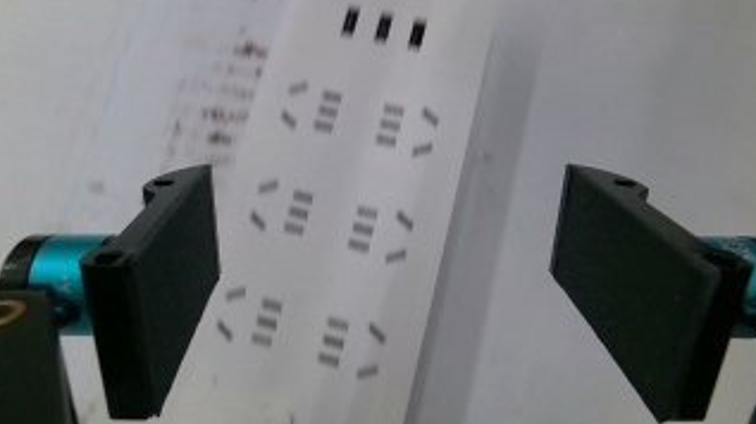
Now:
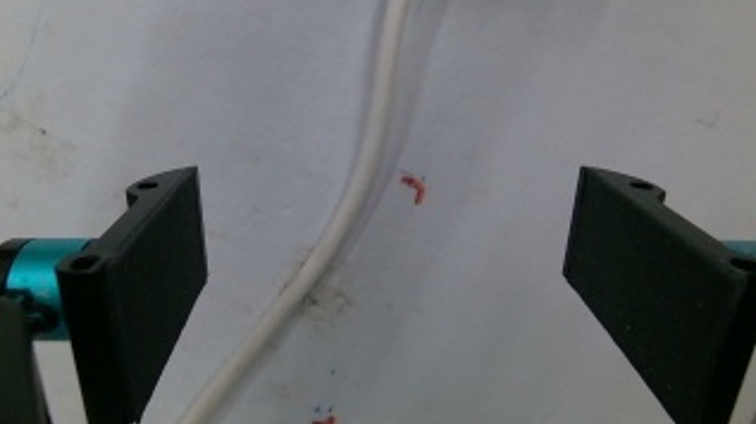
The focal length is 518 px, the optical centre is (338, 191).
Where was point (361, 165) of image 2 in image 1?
out of view
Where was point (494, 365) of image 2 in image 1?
out of view
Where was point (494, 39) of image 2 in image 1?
out of view
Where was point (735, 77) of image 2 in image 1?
out of view
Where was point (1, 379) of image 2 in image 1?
on the gripper
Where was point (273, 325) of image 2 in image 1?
out of view
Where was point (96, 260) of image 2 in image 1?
on the gripper
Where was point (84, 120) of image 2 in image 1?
out of view
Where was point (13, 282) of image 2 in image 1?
on the gripper
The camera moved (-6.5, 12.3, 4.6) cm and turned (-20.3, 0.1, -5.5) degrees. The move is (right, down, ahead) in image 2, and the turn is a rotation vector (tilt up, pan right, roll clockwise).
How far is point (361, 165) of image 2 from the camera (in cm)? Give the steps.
Same point in image 1: out of view, so can't triangulate
Depth by eye: about 18.1 cm
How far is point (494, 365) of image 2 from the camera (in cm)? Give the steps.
Same point in image 1: out of view, so can't triangulate
Depth by eye: about 18.8 cm
